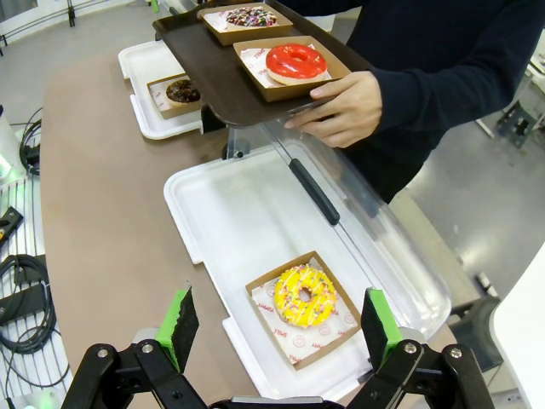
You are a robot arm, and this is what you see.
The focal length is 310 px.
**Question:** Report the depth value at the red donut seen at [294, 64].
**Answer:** 39.3 cm

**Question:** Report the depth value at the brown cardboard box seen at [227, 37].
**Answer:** 46.1 cm

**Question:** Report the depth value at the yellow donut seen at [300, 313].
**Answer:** 42.6 cm

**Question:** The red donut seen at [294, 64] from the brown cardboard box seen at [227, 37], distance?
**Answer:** 15.4 cm

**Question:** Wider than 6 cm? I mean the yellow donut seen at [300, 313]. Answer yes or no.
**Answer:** yes

